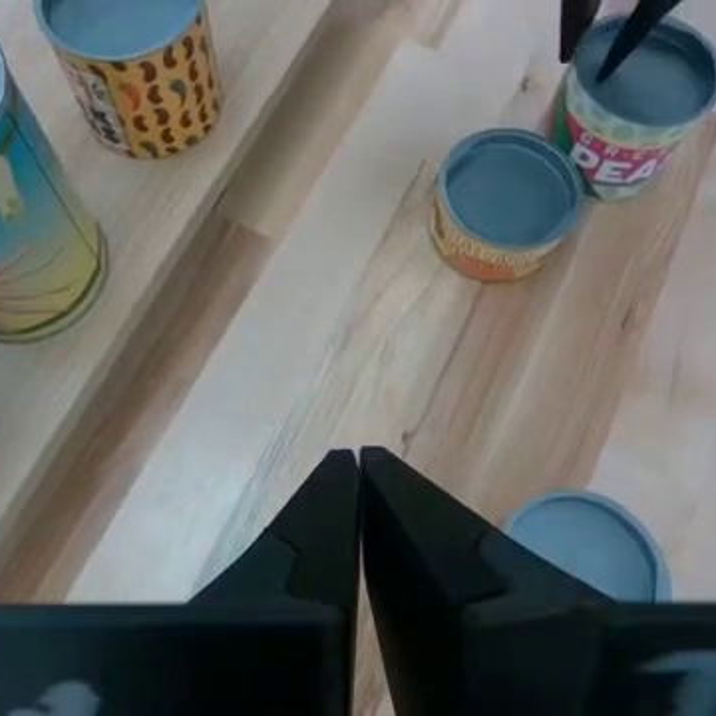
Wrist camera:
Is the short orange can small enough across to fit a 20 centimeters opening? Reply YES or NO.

YES

